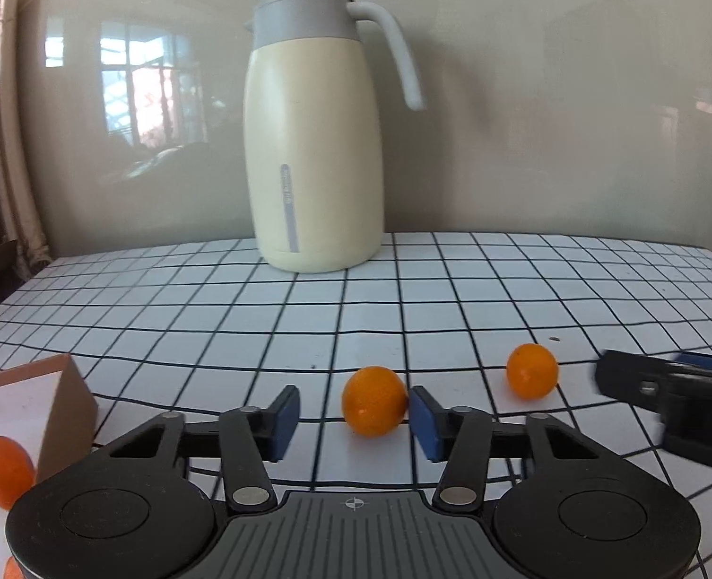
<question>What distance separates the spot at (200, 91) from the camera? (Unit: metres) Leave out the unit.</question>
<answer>0.379</answer>
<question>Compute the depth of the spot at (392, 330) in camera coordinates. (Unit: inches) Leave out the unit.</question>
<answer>9.8</answer>
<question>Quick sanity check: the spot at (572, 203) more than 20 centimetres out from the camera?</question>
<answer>Yep.</answer>
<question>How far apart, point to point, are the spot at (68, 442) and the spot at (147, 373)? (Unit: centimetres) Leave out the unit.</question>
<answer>9.1</answer>
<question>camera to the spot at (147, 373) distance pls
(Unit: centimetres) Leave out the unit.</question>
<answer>21.5</answer>
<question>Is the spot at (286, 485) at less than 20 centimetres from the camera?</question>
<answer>Yep.</answer>
